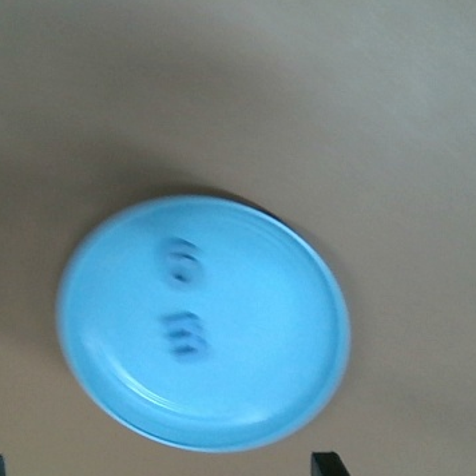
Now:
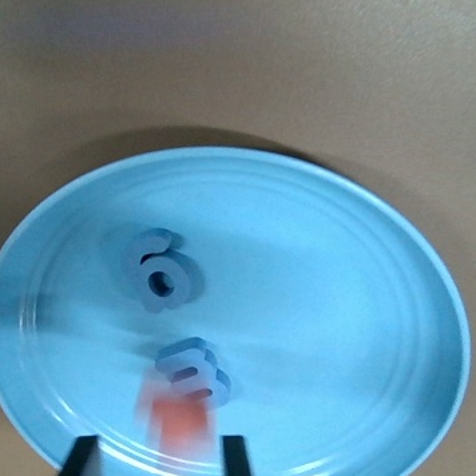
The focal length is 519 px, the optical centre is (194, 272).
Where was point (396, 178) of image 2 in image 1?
[326, 244]
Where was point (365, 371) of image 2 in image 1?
[287, 357]
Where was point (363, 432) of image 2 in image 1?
[278, 399]
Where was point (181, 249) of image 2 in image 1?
[197, 256]
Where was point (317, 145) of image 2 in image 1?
[287, 216]
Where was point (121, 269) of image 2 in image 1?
[157, 259]
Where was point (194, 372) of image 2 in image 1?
[185, 334]
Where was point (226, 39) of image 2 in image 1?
[253, 150]
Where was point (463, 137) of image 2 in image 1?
[364, 231]
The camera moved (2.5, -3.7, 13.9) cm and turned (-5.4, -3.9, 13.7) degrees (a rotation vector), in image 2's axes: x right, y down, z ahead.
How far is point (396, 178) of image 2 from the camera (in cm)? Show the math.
Match in image 1: (326, 244)
Lens distortion: small
With the camera's turn undone = (326, 244) rotated by (5.4, 3.9, -13.7) degrees = (349, 158)
Parallax in x = 349 - 396 = -47 px
Pixels from centre = 349 - 194 = 155 px
Depth = (focal length * move right - pixels from centre * move ahead) / parallax = (519 * 2.5 - 155 * 13.9) / (-47) = (1297.5 - 2154.5) / (-47) = -857 / (-47) = 18.2 cm
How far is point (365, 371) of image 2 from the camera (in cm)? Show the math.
Match in image 1: (287, 357)
Lens distortion: small
With the camera's turn undone = (287, 357) rotated by (5.4, 3.9, -13.7) degrees = (335, 280)
Parallax in y = 280 - 371 = -91 px
Pixels from centre = 280 - 272 = 8 px
Depth = (focal length * move down - pixels from centre * move ahead) / parallax = (519 * (-3.7) - 8 * 13.9) / (-91) = (-1920.3 - 111.2) / (-91) = -2031.5 / (-91) = 22.3 cm
